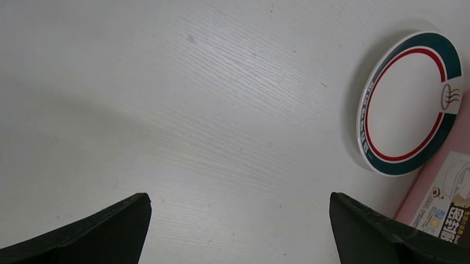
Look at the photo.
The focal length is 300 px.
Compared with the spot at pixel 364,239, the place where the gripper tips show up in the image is higher.
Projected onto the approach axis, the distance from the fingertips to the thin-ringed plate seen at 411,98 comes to 0.223 m.
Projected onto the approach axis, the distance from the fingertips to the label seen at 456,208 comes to 0.113 m.
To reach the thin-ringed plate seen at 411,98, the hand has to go right.
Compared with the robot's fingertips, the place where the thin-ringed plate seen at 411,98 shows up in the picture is higher.
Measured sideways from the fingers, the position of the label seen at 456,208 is 0.266 m right.
